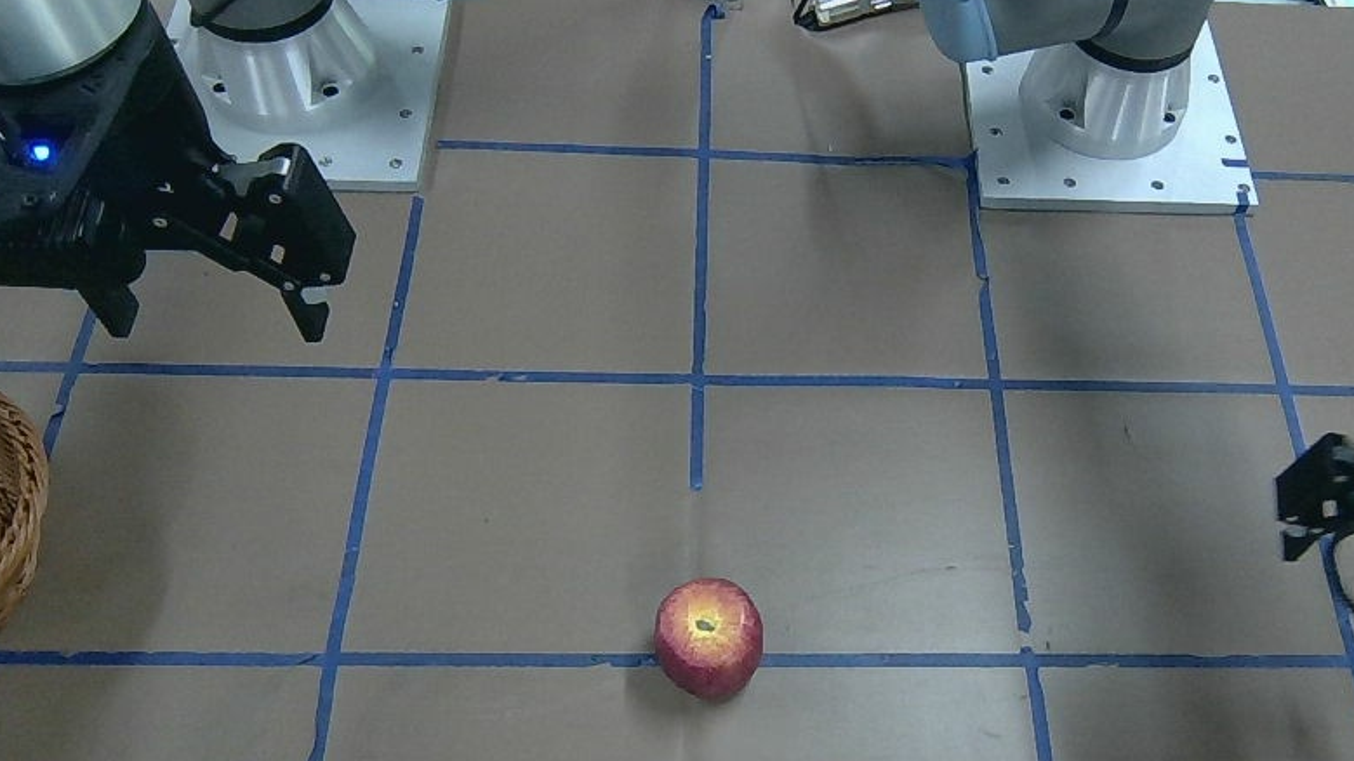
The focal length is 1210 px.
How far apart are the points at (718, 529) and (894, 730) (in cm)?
19.9
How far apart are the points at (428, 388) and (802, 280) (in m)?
0.320
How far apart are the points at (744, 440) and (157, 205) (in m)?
0.512
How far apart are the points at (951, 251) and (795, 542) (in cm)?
31.7
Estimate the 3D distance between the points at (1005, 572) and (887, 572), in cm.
8.8
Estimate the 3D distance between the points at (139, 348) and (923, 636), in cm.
65.3
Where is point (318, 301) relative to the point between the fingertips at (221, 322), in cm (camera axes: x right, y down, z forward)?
5.6, -0.6, -2.5
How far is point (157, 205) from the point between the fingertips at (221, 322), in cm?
9.5
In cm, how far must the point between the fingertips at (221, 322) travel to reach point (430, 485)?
34.2
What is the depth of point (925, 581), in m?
0.892
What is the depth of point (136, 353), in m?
0.953
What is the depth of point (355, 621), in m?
0.858
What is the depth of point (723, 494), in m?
0.920
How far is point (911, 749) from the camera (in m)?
0.828
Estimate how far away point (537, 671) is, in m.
0.843
